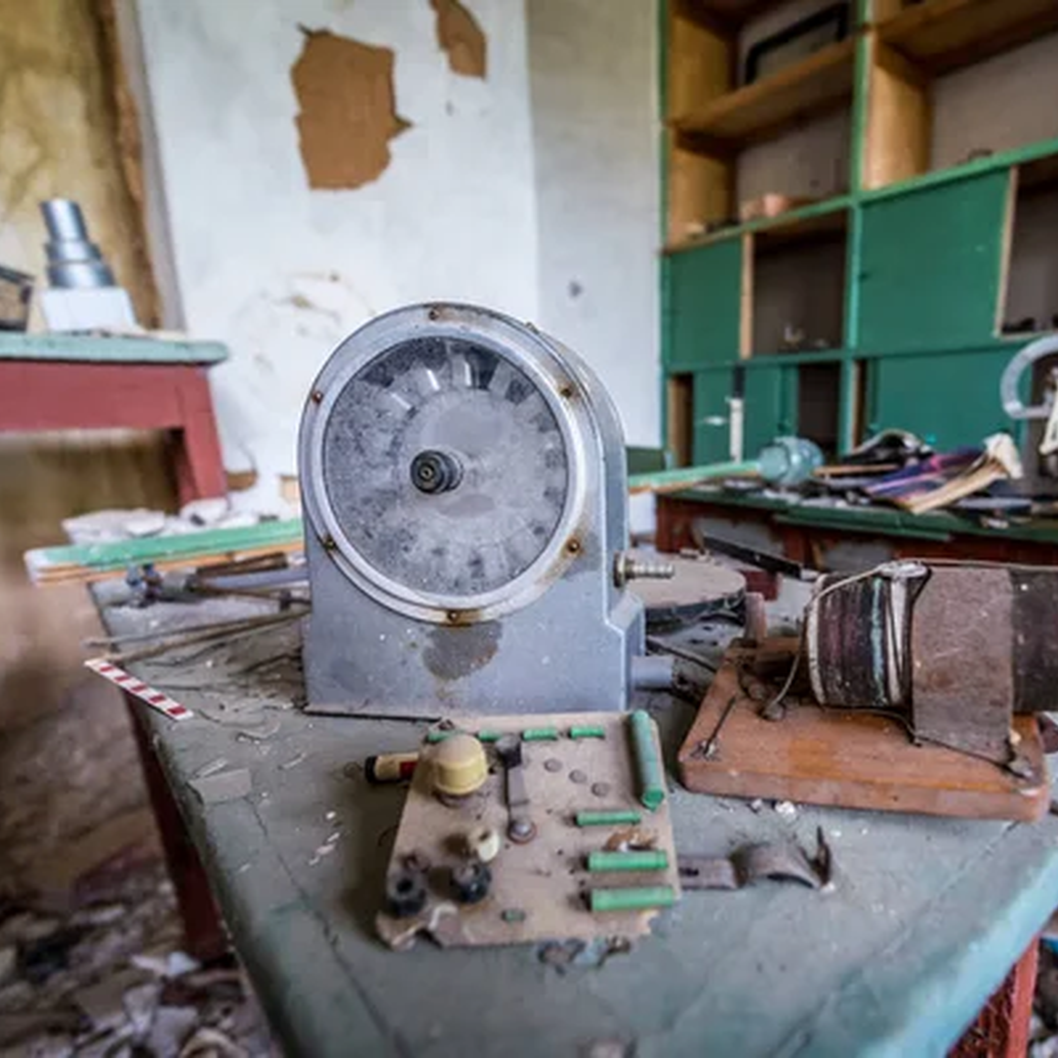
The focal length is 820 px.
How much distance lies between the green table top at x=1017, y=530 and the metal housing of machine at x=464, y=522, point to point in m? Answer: 0.818 meters
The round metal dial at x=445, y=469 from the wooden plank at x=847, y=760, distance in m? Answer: 0.302 meters
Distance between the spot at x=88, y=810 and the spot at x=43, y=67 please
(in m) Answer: 1.311 meters
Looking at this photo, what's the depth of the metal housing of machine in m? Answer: 0.544 meters
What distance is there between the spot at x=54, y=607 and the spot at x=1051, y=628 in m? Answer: 1.757 meters
